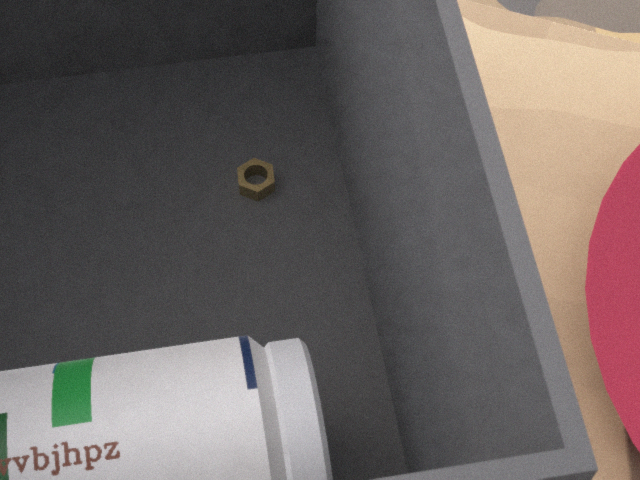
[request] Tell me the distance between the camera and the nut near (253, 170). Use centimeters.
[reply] 52.4 centimeters
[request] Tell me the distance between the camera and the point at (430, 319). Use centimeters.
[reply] 36.4 centimeters
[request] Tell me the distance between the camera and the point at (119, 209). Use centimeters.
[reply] 51.7 centimeters
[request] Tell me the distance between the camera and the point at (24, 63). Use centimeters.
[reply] 54.1 centimeters
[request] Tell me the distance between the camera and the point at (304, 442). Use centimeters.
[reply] 37.5 centimeters
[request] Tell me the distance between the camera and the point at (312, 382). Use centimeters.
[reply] 38.6 centimeters
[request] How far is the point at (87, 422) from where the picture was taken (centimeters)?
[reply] 37.2 centimeters
